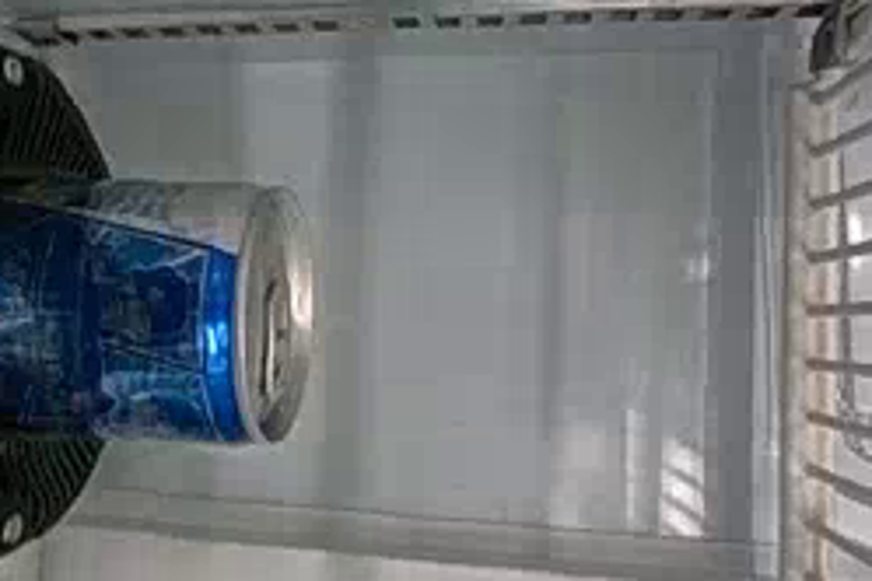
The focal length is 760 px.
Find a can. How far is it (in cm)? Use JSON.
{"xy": [99, 309], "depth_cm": 13.2}
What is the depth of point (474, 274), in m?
0.283
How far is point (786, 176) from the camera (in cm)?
25.1
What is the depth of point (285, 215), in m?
0.151
